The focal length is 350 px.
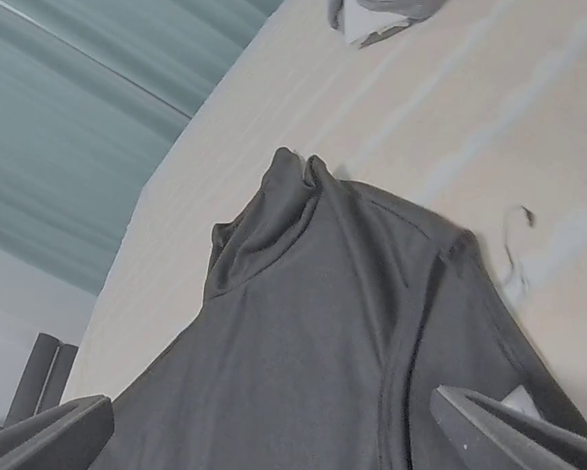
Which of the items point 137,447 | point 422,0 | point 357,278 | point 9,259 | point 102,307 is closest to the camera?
point 357,278

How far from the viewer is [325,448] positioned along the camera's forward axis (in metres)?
0.16

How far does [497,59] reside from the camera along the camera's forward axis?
19.1 centimetres

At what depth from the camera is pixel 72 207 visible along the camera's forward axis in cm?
185.7

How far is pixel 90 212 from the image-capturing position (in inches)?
74.76

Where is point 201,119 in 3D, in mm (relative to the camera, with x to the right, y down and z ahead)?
(-299, -380, 1096)

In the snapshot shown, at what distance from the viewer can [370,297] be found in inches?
7.13

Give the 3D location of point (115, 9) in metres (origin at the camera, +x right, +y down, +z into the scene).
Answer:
(-0.732, -0.946, 1.192)

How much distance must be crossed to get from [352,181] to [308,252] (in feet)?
0.19

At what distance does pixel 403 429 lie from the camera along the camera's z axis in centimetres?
13.7

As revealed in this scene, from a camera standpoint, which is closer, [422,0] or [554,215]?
[554,215]

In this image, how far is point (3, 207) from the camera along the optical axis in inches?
69.45

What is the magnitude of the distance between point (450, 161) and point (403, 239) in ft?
0.18

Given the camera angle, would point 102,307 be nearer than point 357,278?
No

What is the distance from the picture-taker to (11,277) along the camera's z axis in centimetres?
195.6

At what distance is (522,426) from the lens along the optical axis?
0.07 meters

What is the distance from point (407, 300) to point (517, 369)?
0.06m

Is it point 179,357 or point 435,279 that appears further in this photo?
point 179,357

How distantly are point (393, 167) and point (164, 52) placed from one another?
148.0cm

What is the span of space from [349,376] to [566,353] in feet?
0.33

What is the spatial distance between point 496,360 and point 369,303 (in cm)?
7.0

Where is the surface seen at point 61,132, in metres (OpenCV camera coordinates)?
(-1.185, -0.521, 1.534)

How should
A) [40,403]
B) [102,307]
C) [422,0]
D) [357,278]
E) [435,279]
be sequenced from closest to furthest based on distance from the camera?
[435,279] → [357,278] → [422,0] → [102,307] → [40,403]
